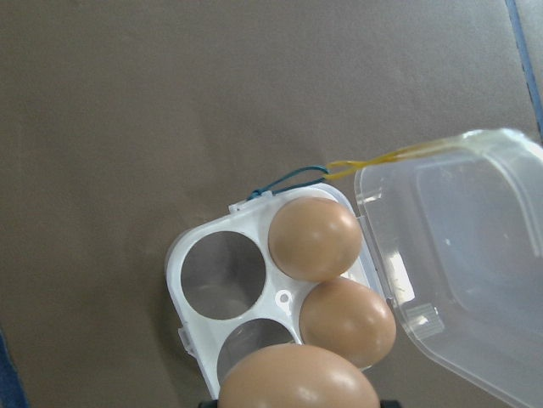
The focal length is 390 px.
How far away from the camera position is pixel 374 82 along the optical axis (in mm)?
264

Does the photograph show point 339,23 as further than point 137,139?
Yes

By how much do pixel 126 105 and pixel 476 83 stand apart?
251 mm

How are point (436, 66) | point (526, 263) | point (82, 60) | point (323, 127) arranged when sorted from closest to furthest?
1. point (526, 263)
2. point (82, 60)
3. point (323, 127)
4. point (436, 66)

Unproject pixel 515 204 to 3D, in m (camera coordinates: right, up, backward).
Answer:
(0.072, 0.001, -0.116)

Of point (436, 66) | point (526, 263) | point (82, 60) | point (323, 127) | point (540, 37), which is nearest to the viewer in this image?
point (526, 263)

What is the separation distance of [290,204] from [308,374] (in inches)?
3.39

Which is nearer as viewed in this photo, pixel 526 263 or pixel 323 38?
pixel 526 263

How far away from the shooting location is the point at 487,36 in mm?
304

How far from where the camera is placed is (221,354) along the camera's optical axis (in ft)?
0.62

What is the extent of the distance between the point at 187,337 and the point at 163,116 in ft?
0.38

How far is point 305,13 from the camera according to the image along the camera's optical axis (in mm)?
247

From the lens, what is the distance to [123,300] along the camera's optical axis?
0.656 ft

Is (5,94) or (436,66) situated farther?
(436,66)

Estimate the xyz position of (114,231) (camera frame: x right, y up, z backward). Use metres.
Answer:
(-0.080, -0.013, -0.200)

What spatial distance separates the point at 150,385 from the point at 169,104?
0.15m

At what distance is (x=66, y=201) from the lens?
193 mm

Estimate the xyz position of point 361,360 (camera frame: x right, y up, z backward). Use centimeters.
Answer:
(4.2, -7.3, -18.6)

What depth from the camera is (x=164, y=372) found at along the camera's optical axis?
8.07 inches

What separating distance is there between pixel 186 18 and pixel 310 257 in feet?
0.49

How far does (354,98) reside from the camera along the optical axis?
0.26m

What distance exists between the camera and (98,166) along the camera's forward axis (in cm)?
19.9

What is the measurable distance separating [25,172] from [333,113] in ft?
0.57
